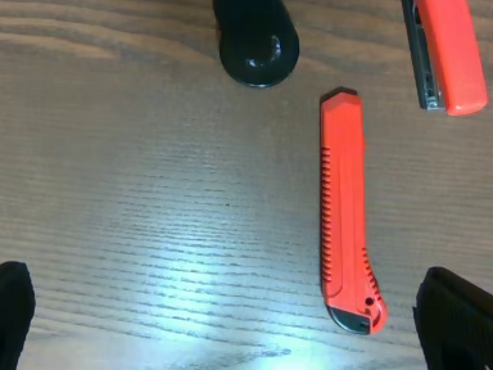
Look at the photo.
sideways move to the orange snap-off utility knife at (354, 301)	8.1 centimetres right
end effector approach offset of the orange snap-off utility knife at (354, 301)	11.3 centimetres
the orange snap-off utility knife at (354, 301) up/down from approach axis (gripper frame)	12.8 centimetres down
